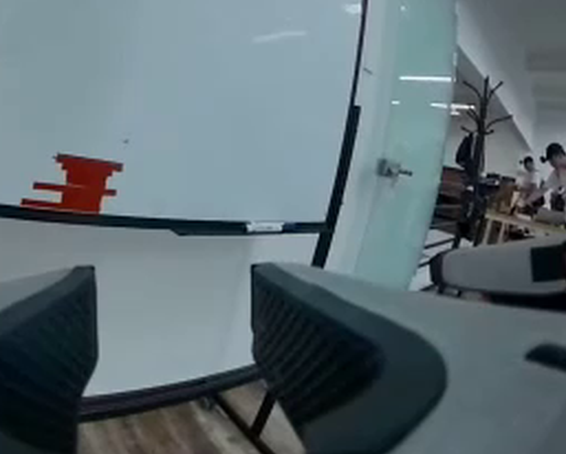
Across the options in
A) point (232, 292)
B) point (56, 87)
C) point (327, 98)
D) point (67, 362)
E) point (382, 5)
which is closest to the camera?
point (67, 362)

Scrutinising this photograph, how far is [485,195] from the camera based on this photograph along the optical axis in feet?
8.330

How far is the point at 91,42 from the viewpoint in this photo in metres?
0.360

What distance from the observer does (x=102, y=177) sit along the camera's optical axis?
17.80 inches

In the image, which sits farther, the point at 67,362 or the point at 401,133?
the point at 401,133

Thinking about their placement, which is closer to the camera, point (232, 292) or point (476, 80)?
point (232, 292)

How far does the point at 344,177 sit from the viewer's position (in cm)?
92.9

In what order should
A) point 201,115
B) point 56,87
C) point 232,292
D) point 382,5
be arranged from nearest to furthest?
point 56,87
point 201,115
point 232,292
point 382,5

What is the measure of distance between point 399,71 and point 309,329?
174.9 centimetres

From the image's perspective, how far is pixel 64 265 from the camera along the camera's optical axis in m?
0.754

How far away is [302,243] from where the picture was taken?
1410 millimetres

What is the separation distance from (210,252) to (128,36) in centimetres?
77.4

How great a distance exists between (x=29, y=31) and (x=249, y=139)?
17.29 inches

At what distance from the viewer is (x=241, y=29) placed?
0.537 m

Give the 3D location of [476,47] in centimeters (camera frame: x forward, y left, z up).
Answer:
(236.1, -161.9, 125.9)

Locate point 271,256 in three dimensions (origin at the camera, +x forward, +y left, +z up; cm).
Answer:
(130.3, 3.9, -11.0)

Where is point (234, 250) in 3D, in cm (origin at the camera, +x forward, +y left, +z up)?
(115.4, 15.8, -8.0)

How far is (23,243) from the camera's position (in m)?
0.660

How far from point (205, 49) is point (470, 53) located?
2.567 metres

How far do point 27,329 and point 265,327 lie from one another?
0.209ft

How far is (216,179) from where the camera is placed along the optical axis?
24.09 inches

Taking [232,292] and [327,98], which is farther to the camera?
[232,292]

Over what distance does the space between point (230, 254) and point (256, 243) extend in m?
0.115
